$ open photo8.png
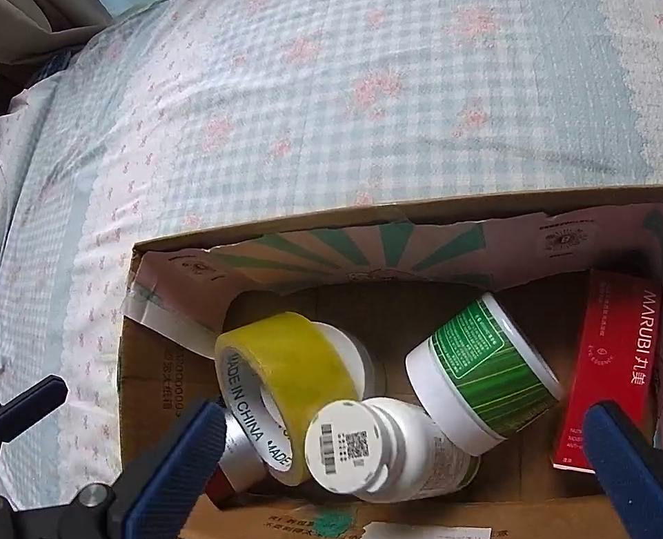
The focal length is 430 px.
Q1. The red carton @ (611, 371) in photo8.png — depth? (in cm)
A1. 17.0 cm

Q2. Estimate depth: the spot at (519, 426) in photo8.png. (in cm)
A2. 17.9 cm

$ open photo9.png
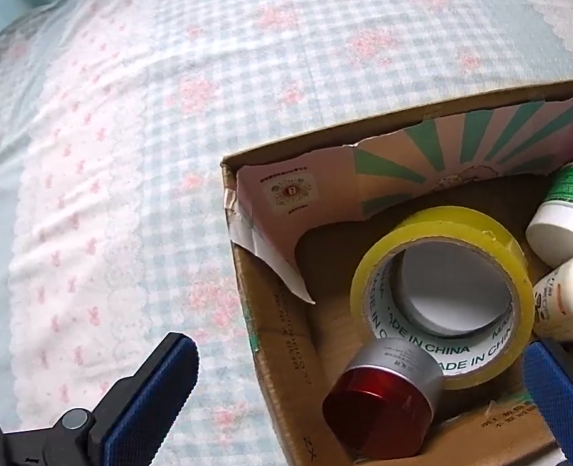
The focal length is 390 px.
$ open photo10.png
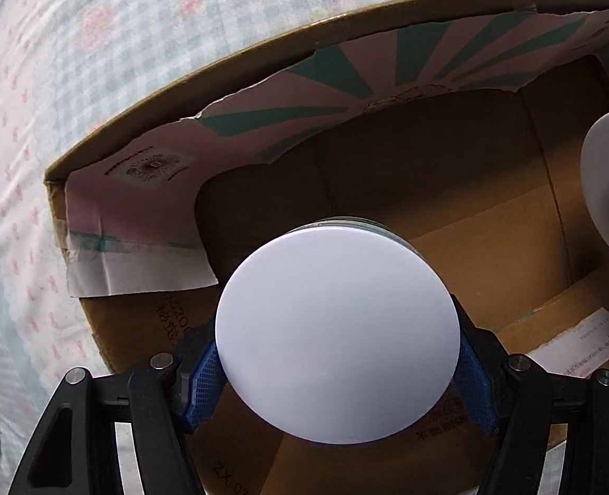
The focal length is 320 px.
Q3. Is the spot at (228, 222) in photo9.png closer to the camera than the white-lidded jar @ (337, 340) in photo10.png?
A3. No

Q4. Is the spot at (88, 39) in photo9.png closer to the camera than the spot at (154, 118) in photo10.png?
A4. No

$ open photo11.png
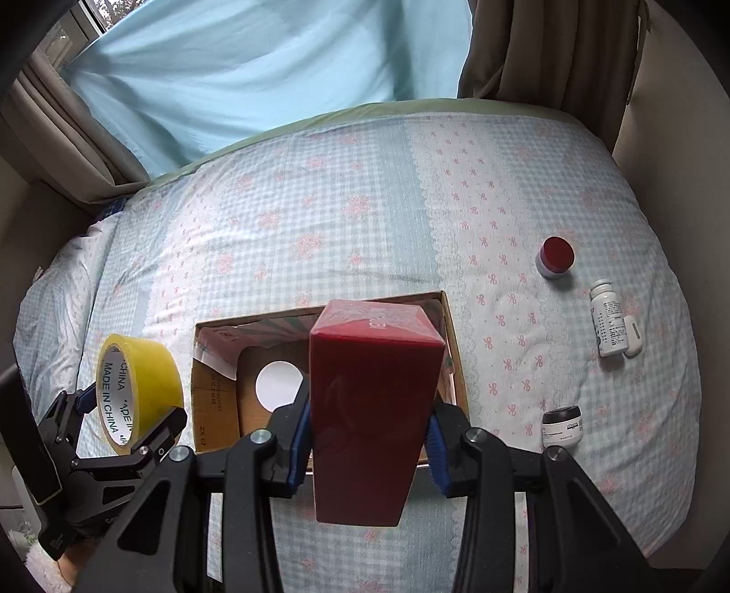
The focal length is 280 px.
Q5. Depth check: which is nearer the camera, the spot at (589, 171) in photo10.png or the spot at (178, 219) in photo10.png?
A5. The spot at (589, 171) in photo10.png

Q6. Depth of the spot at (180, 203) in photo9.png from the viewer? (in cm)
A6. 30.6 cm

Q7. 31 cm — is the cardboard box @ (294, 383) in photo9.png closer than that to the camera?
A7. Yes

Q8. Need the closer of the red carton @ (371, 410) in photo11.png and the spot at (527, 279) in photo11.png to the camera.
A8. The red carton @ (371, 410) in photo11.png

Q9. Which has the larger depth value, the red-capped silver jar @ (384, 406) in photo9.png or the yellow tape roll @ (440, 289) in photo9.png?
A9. The yellow tape roll

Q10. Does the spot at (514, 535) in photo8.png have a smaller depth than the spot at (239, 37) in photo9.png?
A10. Yes

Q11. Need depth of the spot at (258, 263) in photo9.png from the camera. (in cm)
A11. 18.7 cm

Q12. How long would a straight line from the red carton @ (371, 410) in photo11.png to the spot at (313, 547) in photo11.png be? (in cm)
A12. 37.0 cm

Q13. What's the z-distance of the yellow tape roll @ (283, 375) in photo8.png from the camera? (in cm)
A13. 20.4 cm

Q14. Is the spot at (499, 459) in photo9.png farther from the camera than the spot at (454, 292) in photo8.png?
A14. No

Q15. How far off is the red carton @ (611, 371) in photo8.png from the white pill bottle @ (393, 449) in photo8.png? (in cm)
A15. 11.5 cm

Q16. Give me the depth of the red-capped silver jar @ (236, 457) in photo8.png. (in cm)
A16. 24.1 cm

